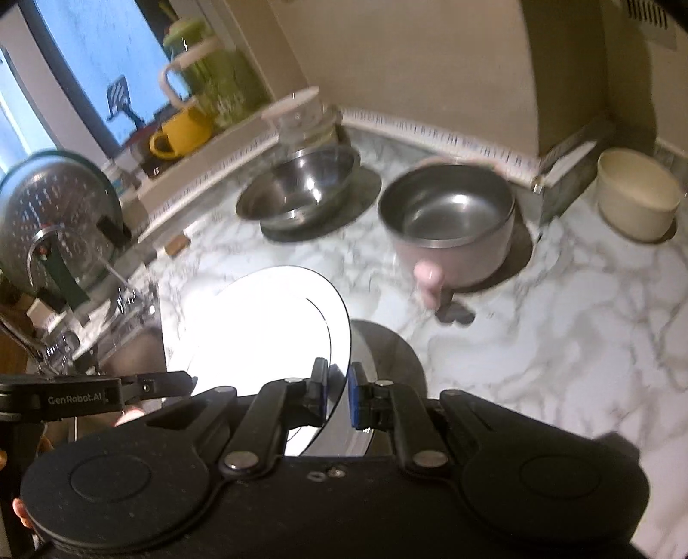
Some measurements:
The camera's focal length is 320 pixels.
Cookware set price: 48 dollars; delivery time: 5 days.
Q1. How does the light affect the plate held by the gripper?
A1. The light is so bright on the plate that much of its surface looks washed out.

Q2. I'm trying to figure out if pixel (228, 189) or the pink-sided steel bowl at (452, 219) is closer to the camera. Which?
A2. The pink-sided steel bowl at (452, 219)

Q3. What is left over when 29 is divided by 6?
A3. A remainder of 5

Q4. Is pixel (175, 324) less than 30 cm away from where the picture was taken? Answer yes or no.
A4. No

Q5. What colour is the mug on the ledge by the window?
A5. Yellow

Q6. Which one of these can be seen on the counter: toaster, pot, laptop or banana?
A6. Pot

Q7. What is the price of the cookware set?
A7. 48 dollars

